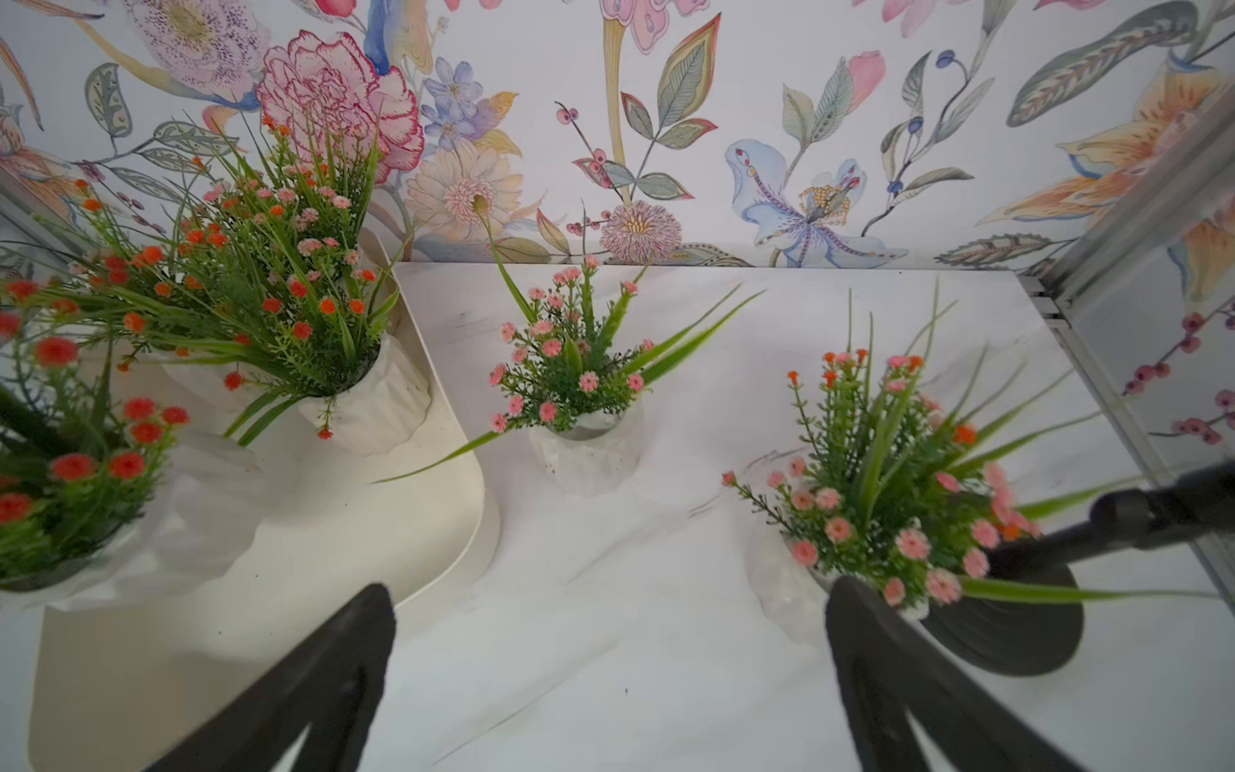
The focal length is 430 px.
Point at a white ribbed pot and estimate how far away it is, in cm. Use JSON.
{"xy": [379, 411], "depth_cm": 34.1}
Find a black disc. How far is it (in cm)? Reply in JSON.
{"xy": [1014, 639], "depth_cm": 27.7}
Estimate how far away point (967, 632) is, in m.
0.281
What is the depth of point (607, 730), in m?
0.273
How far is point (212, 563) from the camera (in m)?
0.250
